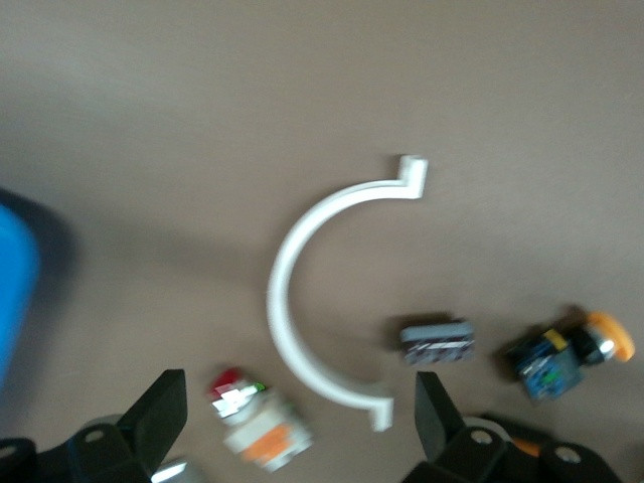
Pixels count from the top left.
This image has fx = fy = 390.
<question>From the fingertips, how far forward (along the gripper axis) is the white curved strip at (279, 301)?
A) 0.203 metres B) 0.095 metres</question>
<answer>B)</answer>
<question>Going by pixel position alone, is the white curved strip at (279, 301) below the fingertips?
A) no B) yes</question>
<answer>A)</answer>
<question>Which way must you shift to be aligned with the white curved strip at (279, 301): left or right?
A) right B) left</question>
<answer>B)</answer>
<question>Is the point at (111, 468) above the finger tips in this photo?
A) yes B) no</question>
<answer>B)</answer>
